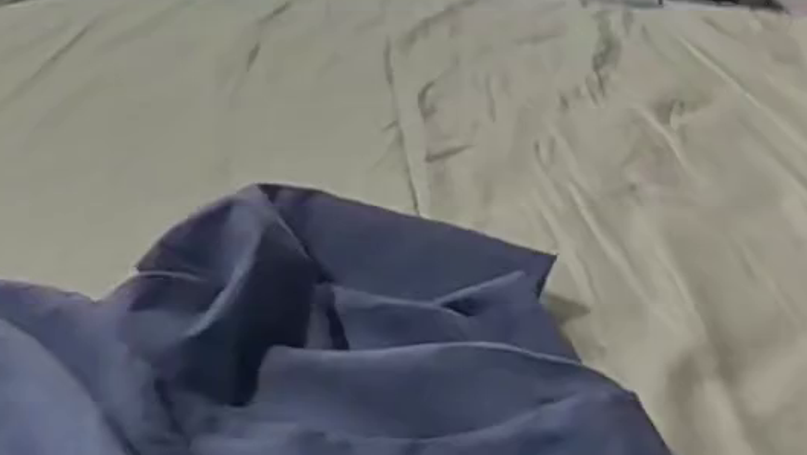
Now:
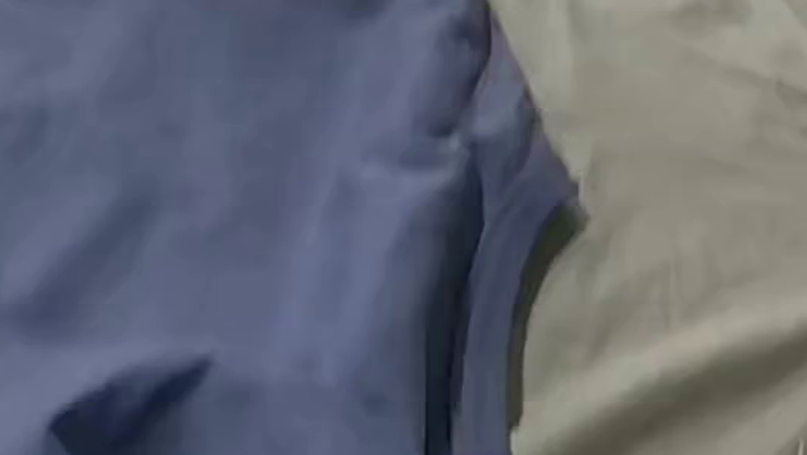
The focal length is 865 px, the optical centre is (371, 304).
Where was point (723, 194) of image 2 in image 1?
out of view
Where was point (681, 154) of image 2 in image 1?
out of view
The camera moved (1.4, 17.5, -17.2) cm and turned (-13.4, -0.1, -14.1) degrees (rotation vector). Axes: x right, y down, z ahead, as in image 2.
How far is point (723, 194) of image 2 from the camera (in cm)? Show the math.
Same point in image 1: out of view, so can't triangulate
Estimated depth: about 37.6 cm
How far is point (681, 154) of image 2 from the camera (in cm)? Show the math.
Same point in image 1: out of view, so can't triangulate
Estimated depth: about 38.9 cm
